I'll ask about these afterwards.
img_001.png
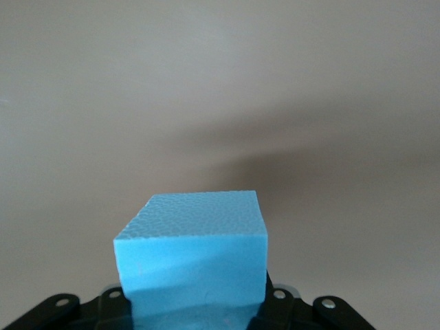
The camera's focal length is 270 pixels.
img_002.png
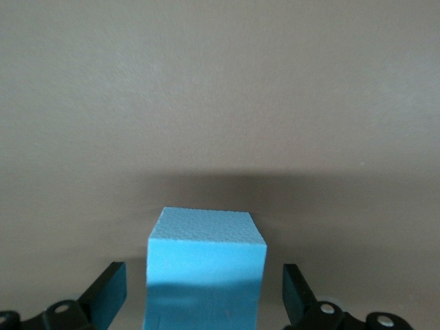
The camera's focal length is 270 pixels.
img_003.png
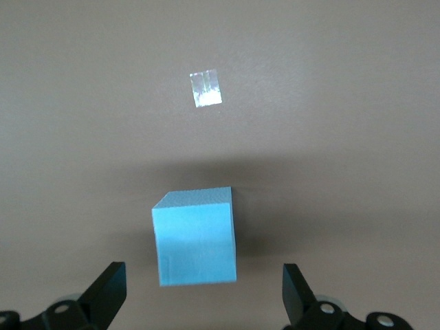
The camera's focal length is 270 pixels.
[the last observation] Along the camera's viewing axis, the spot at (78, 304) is 0.11 m out.
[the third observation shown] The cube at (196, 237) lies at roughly 0.19 m from the camera.
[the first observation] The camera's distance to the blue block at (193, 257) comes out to 0.10 m.
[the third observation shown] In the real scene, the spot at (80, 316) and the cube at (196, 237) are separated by 0.09 m, point to point.
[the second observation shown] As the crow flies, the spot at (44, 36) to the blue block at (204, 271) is 0.16 m.
